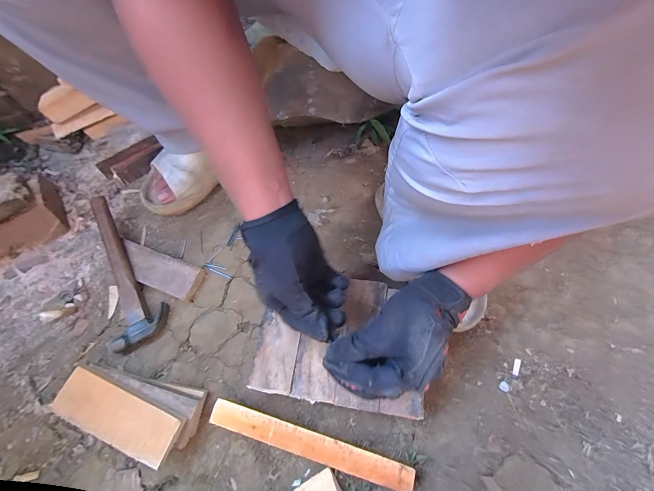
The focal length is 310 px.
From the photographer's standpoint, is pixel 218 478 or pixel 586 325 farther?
pixel 586 325

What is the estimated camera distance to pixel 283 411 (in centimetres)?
46.8

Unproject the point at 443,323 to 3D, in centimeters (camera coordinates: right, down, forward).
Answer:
(11.4, 7.6, 30.3)

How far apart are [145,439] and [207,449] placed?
8.9 cm

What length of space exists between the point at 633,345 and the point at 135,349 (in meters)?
0.796

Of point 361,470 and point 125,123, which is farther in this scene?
point 125,123

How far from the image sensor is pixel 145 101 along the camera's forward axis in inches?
17.79

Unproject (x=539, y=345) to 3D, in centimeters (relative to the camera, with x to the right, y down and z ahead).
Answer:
(34.5, 16.2, 50.5)

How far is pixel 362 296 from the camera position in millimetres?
482

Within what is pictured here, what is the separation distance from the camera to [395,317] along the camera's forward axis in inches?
12.14

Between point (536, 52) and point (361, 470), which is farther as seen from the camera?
point (361, 470)

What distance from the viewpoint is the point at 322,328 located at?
33.9cm

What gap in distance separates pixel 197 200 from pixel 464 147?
21.70 inches

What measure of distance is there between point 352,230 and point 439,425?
346 mm

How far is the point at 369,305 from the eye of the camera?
47.5 cm

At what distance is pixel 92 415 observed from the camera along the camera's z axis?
16.35 inches

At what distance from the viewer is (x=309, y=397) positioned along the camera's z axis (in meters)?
0.419

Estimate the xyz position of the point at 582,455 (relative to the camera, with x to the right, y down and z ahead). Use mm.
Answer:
(376, 309, 457)

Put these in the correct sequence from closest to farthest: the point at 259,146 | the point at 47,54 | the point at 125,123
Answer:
1. the point at 259,146
2. the point at 47,54
3. the point at 125,123

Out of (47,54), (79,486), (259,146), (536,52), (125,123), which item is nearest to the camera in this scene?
(536,52)

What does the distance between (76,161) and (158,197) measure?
0.837 ft

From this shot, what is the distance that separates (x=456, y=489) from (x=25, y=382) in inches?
26.15

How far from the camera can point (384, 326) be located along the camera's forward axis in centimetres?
31.1
